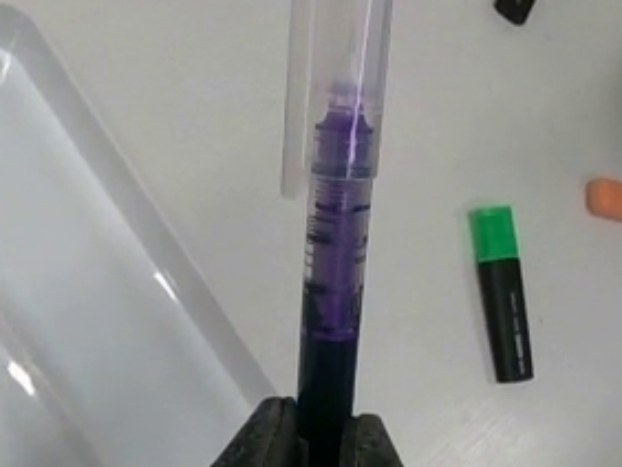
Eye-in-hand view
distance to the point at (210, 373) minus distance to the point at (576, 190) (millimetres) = -138
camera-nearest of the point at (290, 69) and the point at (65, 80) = point at (65, 80)
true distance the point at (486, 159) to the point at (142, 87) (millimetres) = 213
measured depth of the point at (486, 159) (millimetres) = 538
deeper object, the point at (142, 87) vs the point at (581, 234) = point at (581, 234)
